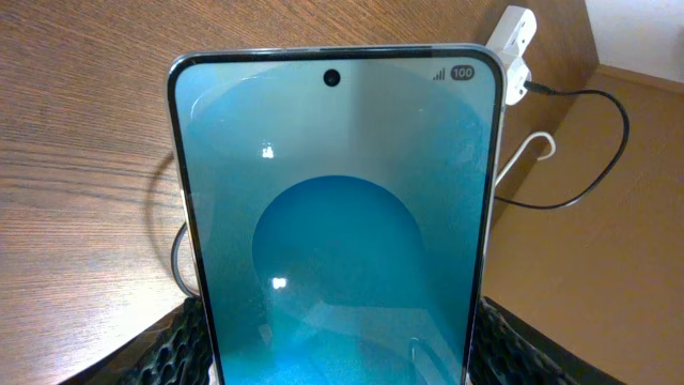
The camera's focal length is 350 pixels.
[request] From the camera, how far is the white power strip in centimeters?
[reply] 40.5cm
